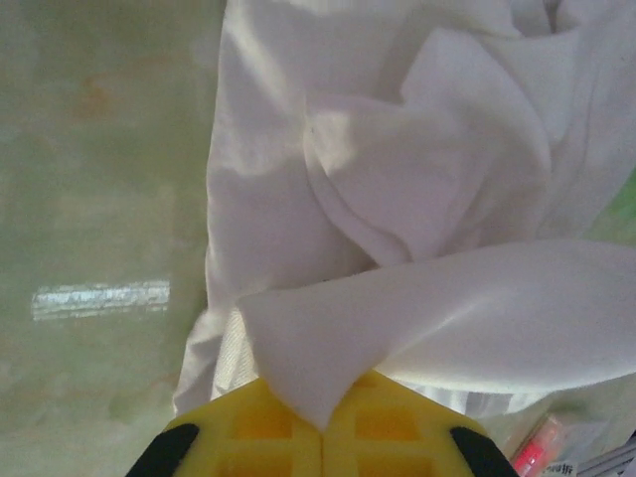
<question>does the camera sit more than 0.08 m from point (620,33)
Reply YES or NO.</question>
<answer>YES</answer>
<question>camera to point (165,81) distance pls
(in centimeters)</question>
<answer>about 12.5 cm</answer>
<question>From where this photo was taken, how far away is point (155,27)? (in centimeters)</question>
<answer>about 11.8 cm</answer>
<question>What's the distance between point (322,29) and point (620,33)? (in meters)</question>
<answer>about 0.161 m</answer>
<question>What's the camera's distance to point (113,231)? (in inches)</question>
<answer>about 5.5 in</answer>
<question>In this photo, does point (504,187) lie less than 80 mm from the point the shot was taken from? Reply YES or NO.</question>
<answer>NO</answer>
